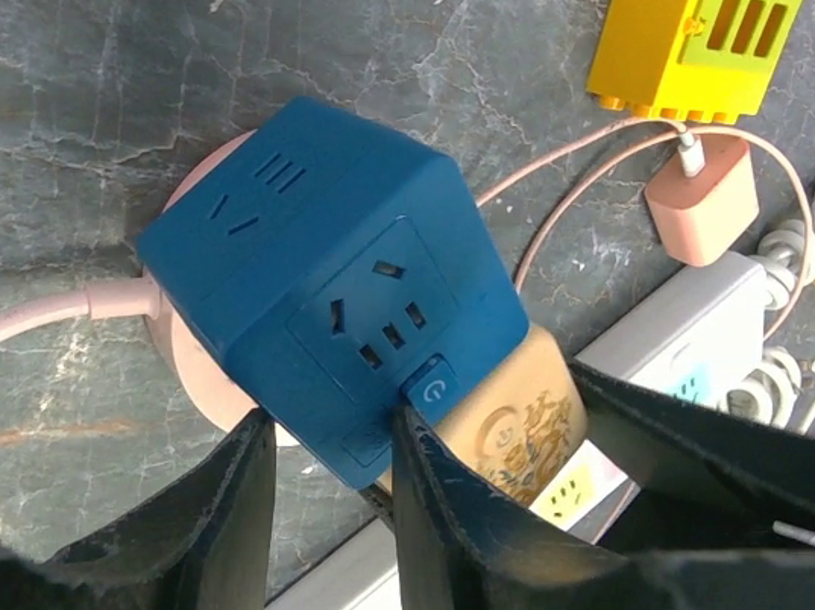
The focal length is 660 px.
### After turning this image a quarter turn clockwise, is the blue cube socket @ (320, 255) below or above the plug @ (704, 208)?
Above.

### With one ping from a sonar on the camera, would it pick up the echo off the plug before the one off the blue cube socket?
No.

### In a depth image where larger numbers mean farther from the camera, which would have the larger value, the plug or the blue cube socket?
The plug.

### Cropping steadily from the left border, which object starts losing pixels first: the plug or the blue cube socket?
The blue cube socket.

